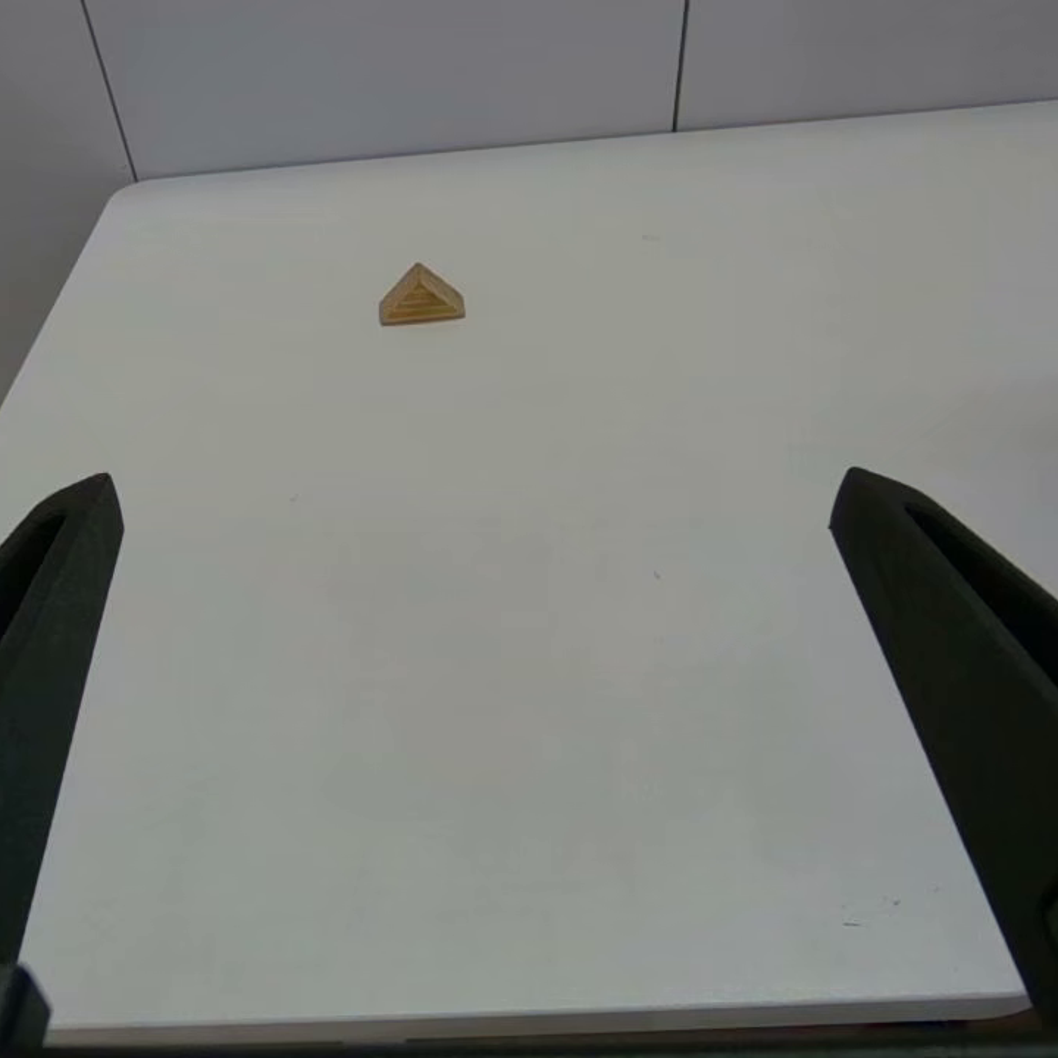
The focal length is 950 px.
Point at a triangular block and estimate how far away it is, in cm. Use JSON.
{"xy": [420, 299], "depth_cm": 52.5}
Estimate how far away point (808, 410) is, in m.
0.45
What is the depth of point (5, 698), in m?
0.08
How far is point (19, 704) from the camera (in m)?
0.08
